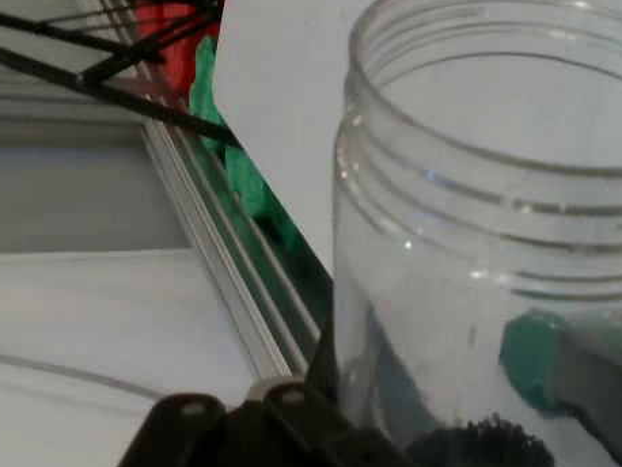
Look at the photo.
**If you measured straight from the point at column 327, row 145 to the point at column 319, row 227 with a ruler, what would you get in millimeters?**
60 mm

**Which is at a greater distance from the camera, the point at column 299, row 30 or the point at column 74, row 226?**
the point at column 74, row 226

**Is the gap between the camera and the point at column 277, row 367 smaller than 500 mm? Yes or no?**
no

**Estimate depth: the point at column 110, row 178. (Unit: millimeters)**
1023 mm

**How far off is the point at column 10, row 444 from whoever took this picture in millimeters?**
662 mm

**How far is the point at column 74, row 226 located from the point at column 10, row 444 in millimeters?**
314 mm

